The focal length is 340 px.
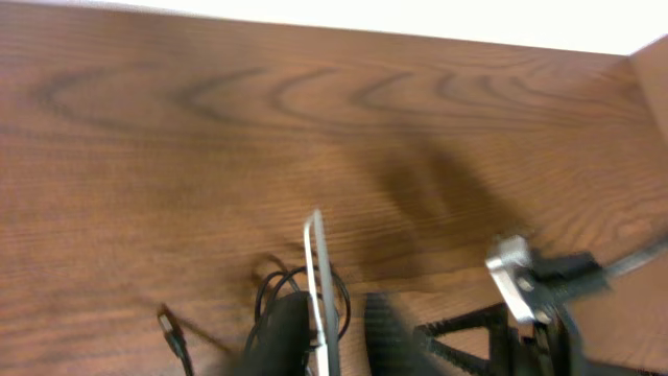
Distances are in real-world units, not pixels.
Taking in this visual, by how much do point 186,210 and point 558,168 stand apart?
540mm

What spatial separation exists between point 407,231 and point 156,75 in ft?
1.021

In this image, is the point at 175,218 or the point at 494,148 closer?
the point at 175,218

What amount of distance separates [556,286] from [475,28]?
1.470 ft

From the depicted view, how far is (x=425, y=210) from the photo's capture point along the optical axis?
410mm

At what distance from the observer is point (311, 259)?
340 mm

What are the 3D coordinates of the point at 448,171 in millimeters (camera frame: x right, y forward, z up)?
(146, 441, 22)

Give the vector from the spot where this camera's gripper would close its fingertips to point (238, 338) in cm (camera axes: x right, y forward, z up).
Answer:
(-8.5, 20.0, -9.8)

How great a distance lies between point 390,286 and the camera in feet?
1.198

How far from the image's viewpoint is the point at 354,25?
44.5 centimetres

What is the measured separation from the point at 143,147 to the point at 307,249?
180mm

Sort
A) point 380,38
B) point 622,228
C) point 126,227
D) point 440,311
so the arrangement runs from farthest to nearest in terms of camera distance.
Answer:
point 622,228 → point 380,38 → point 440,311 → point 126,227

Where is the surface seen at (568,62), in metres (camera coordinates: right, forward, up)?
(0.437, 0.633, 0.238)

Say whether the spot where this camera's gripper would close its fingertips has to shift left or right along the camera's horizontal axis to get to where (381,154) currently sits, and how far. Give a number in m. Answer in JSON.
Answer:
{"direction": "right", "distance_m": 0.055}

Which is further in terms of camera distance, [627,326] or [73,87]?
[627,326]

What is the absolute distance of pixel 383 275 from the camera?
0.365 metres

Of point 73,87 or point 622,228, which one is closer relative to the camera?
point 73,87

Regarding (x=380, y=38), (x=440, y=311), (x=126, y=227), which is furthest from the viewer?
(x=380, y=38)

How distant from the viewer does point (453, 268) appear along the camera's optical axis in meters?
0.402

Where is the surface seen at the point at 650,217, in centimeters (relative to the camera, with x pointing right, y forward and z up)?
(55.6, 59.3, -5.2)

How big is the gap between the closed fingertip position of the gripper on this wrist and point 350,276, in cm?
26.2

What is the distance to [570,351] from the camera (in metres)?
0.205

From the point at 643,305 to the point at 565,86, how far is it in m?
0.380

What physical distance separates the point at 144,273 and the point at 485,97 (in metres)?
0.497

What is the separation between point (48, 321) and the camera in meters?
0.250

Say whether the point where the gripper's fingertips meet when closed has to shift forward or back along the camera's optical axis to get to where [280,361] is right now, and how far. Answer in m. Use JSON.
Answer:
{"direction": "back", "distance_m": 0.024}

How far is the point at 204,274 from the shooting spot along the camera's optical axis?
0.299 metres
